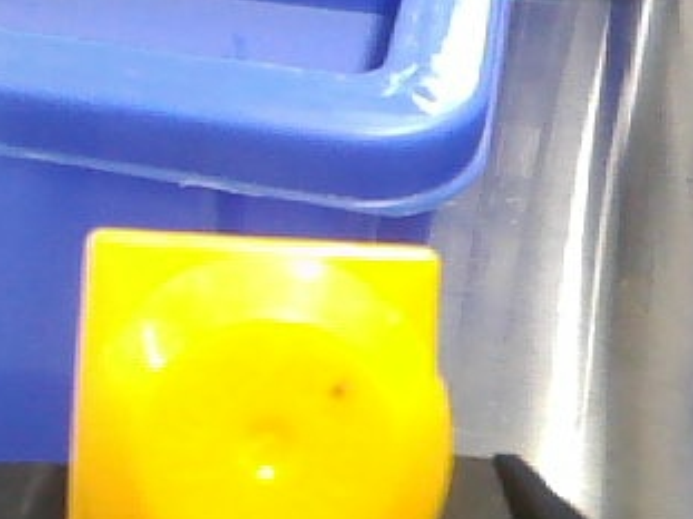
**Point column 30, row 190 or point column 357, row 154: which one is nearer the camera?
1. point column 30, row 190
2. point column 357, row 154**
2.

**From the camera, how far is point column 547, row 457?
1. 514 mm
2. 337 mm
3. 783 mm
4. 1194 mm**
2.

**Point column 121, row 121 or point column 633, row 377: which one is nearer the camera?
1. point column 121, row 121
2. point column 633, row 377**
1.

**need distance point column 547, row 457 to point column 30, row 190
1. 299 mm
2. 193 mm
3. 462 mm
4. 716 mm**
2.

**Depth of point column 587, row 174 from the viewer?
1. 888 mm
2. 226 mm
3. 448 mm**
3.

**From this vantage point, how far off is point column 266, row 261?
1. 50 mm
2. 89 mm**
2.

**Point column 587, row 174 from point column 266, row 261, distance?
1. 373 mm
2. 583 mm**
1.

